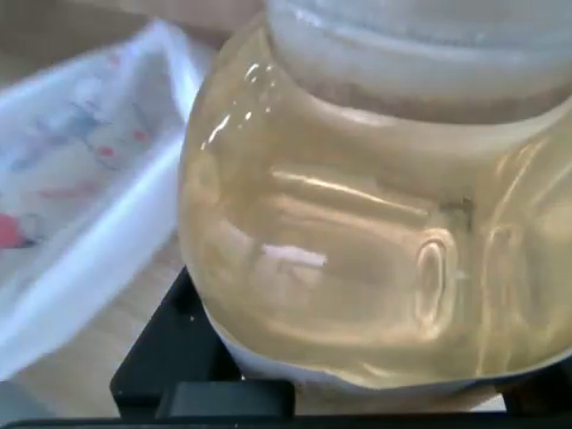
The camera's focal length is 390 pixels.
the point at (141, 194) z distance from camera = 0.31m
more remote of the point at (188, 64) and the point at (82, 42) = the point at (82, 42)
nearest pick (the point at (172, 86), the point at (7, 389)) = the point at (7, 389)
